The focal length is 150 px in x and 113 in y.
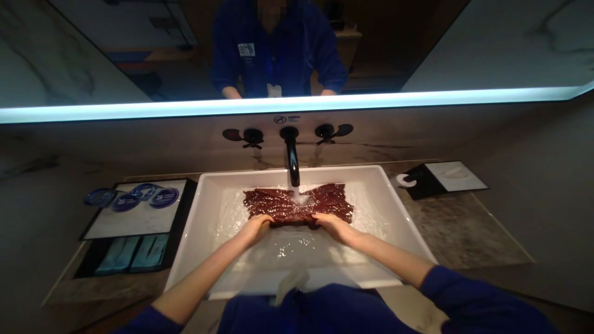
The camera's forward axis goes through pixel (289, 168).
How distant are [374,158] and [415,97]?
1.066 ft

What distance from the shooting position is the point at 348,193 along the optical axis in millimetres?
560

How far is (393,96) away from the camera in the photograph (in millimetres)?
387

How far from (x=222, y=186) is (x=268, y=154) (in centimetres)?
23.8

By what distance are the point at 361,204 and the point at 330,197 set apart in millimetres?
112

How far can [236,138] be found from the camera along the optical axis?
430mm

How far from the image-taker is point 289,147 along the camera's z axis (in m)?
0.39

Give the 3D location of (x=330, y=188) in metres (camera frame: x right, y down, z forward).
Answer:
(0.153, 0.101, 0.547)

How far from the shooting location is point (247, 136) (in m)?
0.41

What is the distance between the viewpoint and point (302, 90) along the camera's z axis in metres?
0.68

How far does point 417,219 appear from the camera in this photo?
558 mm

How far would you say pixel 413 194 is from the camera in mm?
605

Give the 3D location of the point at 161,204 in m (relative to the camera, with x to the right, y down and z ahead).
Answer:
(-0.433, 0.165, 0.500)

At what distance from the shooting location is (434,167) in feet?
1.72

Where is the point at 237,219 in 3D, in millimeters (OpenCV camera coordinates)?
(-173, 227, 494)
